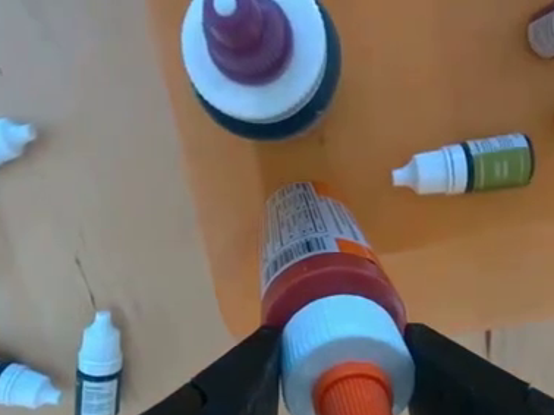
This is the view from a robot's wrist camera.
1. To close up the space between the gripper and the white-capped bottle at 101,354, which way should the gripper move sideways?
(A) right (B) left
B
2. Moving forward 50 mm, would the gripper's fingertips go farther than the white-capped bottle at 101,354?
(A) No (B) Yes
A
3. Looking at the photo, should the gripper move up or down to increase its distance from the white-capped bottle at 101,354?
(A) down (B) up
B
